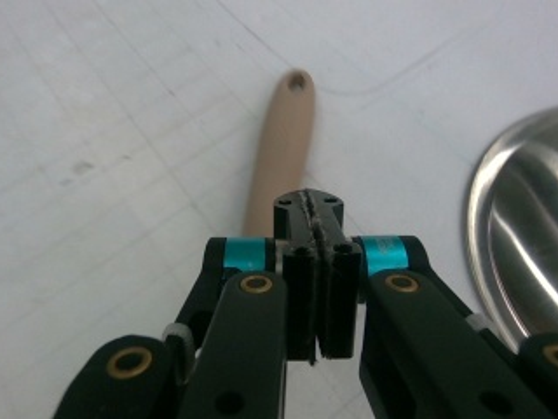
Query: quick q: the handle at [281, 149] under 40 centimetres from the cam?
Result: yes
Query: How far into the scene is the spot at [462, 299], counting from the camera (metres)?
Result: The spot at [462, 299] has a depth from the camera of 0.145 metres.
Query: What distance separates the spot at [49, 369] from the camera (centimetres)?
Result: From the viewpoint of this photo, the spot at [49, 369] is 13.5 centimetres away.
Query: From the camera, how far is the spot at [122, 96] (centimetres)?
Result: Looking through the camera, the spot at [122, 96] is about 18.6 centimetres away.
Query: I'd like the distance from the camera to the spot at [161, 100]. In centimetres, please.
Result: The camera is separated from the spot at [161, 100] by 18.5 centimetres.
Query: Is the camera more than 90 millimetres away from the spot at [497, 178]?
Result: yes
